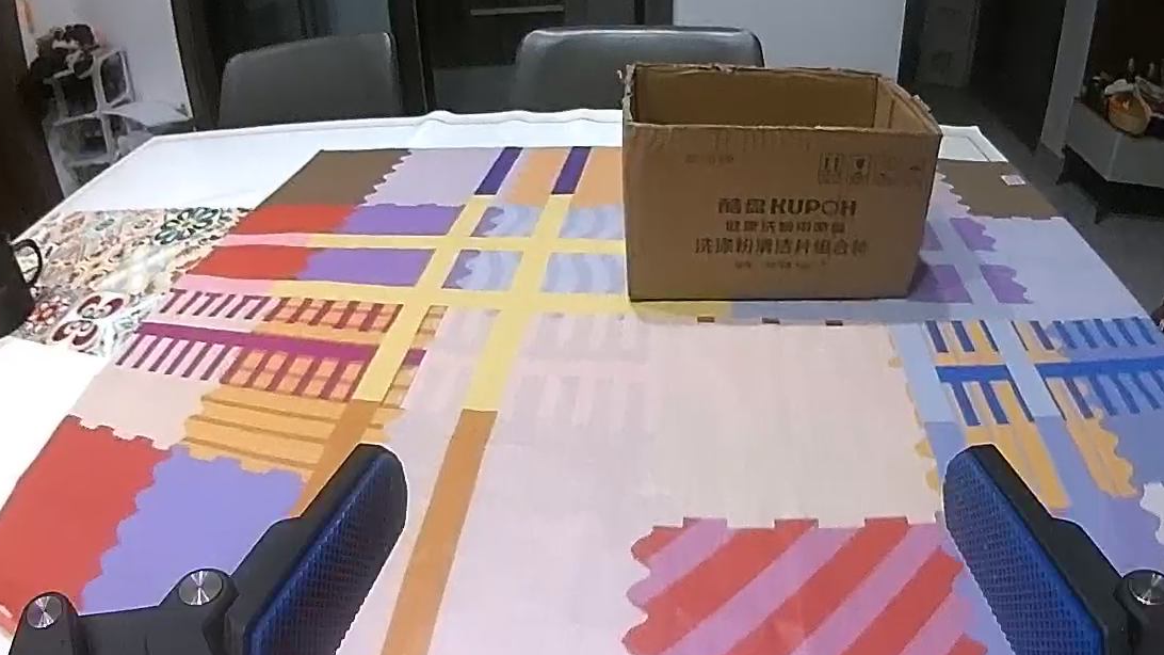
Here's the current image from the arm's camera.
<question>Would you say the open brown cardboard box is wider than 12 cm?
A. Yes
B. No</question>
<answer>A</answer>
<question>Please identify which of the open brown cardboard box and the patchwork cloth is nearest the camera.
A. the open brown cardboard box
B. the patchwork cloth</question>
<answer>B</answer>
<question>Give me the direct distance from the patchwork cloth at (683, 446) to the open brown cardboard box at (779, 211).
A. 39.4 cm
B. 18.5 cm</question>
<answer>B</answer>
